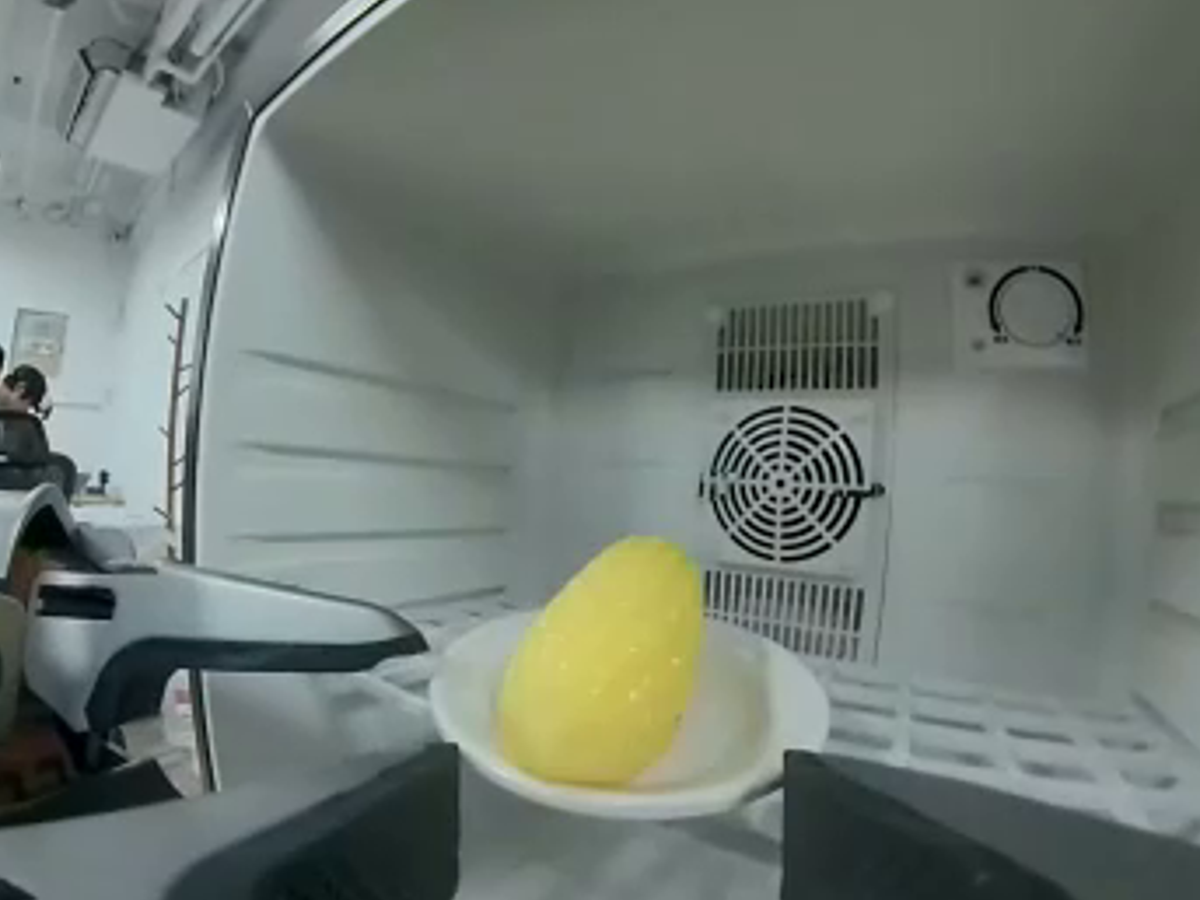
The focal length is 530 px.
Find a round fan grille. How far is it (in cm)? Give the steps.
Location: (788, 474)
Endpoints: (731, 539), (842, 427)
Apparent span = sqrt((842 - 731)^2 + (539 - 427)^2) = 158 px
Physical span: about 8.2 cm
Depth = focal length * physical span / apparent span = 530 * 8.2 / 158 = 27.5 cm
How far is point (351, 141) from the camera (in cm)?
19.7
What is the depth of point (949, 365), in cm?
22.8
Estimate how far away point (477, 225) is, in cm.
27.4
